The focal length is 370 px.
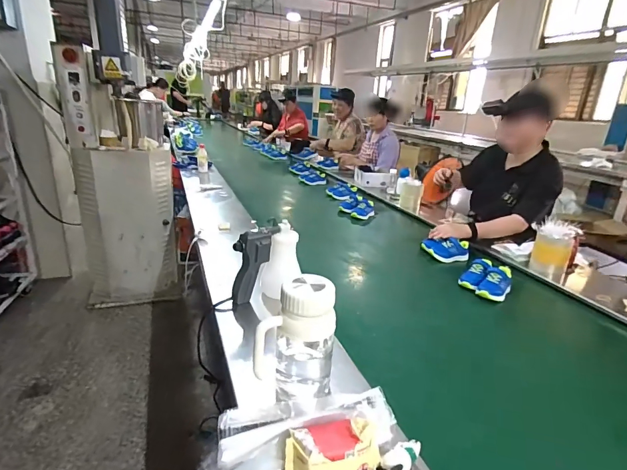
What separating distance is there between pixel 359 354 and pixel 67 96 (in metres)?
2.013

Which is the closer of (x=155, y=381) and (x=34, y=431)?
(x=34, y=431)

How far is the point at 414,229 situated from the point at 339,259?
65.8cm

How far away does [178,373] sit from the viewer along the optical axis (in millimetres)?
1582

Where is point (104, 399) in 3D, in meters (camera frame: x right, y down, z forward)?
(-0.822, 0.649, 1.471)

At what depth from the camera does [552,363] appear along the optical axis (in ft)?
3.364

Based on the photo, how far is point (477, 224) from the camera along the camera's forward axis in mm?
1437

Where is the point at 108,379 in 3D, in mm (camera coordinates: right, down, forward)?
(-863, 611, 1575)

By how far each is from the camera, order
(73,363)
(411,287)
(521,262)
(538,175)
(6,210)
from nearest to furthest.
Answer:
(411,287) < (521,262) < (538,175) < (73,363) < (6,210)

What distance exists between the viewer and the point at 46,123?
2.178 m

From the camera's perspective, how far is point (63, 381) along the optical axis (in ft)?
5.155

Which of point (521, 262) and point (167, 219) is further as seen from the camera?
point (167, 219)

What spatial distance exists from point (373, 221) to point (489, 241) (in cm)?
49.5

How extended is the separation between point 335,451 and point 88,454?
47.06 inches

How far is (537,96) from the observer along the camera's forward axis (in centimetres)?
143.9

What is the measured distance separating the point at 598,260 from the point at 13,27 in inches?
115.58

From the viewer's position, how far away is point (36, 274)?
228.4cm

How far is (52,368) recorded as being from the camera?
1.603 metres

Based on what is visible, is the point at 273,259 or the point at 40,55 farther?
the point at 40,55

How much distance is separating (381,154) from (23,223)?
227.0 cm

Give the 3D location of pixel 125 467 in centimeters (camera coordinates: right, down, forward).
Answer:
(-61.3, 75.9, 121.8)

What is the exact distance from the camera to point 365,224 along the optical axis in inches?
67.13

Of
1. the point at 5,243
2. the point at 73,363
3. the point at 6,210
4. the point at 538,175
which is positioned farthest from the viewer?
the point at 6,210
